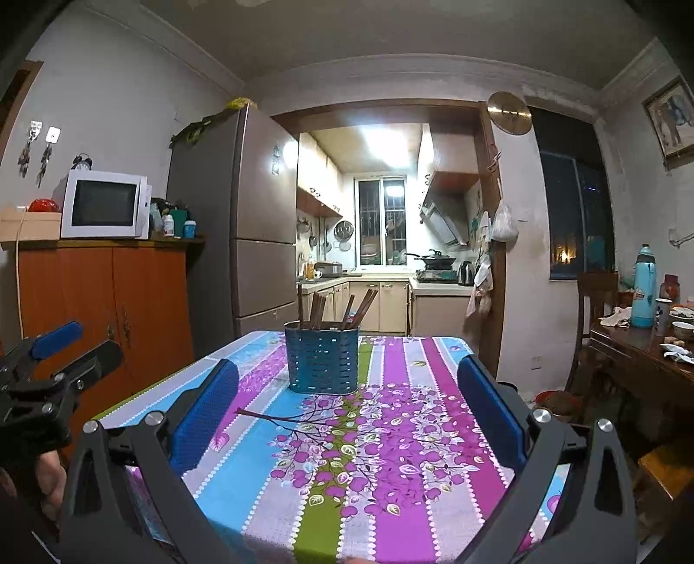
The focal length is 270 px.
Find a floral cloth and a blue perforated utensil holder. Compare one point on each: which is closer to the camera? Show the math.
Floral cloth: pixel (404, 438), depth ≈ 36.1 cm
Blue perforated utensil holder: pixel (322, 361), depth ≈ 50.9 cm
Comparison: 36.1 < 50.9
Closer: floral cloth
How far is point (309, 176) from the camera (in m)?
2.434
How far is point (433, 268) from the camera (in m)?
2.467
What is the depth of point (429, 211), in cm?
282.9
